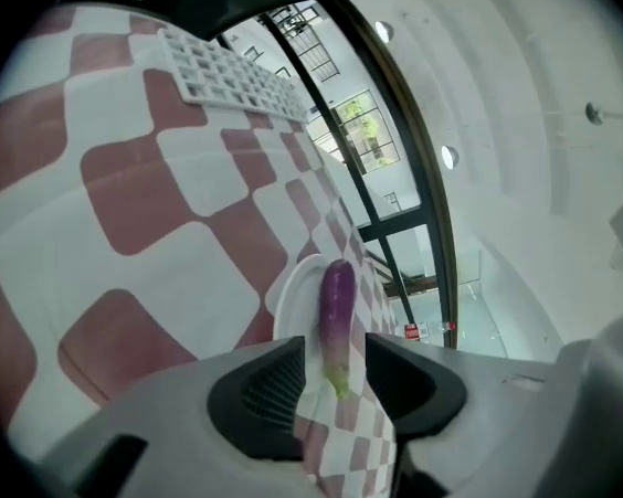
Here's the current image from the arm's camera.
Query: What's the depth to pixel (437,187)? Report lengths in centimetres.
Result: 40.6 cm
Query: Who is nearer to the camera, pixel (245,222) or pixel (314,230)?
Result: Pixel (245,222)
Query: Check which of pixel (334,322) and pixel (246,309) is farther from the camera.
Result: Pixel (334,322)
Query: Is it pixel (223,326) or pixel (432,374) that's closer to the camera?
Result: Pixel (432,374)
